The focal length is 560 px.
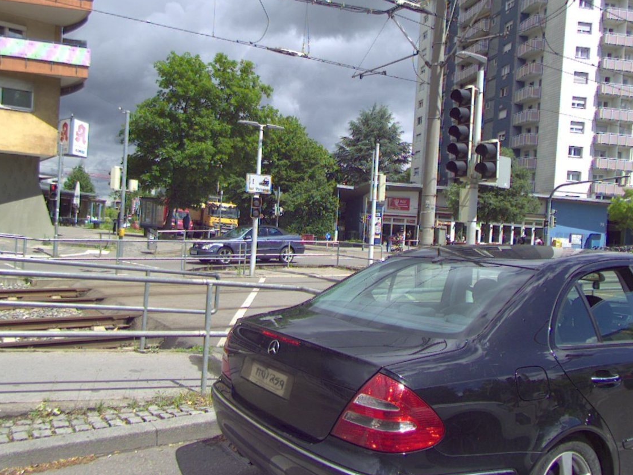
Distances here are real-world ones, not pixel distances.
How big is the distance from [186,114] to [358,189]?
35.2 m

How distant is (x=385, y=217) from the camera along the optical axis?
61581 millimetres

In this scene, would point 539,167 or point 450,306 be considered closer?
point 450,306

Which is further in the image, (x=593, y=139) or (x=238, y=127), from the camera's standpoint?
(x=593, y=139)

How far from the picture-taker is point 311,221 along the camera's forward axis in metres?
61.1

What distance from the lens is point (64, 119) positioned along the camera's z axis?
22.9 m

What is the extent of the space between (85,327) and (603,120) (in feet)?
242

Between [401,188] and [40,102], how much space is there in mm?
43684

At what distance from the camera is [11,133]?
22518 mm

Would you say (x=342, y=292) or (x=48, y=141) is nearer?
(x=342, y=292)

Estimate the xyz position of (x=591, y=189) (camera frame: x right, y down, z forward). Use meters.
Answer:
(31.59, -5.42, 68.71)

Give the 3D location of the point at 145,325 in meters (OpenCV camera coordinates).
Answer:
(-2.54, 1.26, 8.12)

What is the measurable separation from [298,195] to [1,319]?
174 feet

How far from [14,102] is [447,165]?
87.6 ft

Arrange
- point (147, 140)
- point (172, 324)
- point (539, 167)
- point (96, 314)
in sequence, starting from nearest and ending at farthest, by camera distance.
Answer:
point (172, 324) → point (96, 314) → point (147, 140) → point (539, 167)

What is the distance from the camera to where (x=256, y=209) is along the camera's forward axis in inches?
2642

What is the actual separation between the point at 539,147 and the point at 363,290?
237 ft

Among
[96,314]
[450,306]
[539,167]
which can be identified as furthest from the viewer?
[539,167]

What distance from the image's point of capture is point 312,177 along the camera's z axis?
67785mm

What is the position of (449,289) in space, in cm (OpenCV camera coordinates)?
(103, 39, 453)

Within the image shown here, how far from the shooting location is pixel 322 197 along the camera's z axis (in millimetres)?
60719

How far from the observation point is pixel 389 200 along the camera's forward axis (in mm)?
61332

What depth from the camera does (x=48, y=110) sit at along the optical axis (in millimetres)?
23308
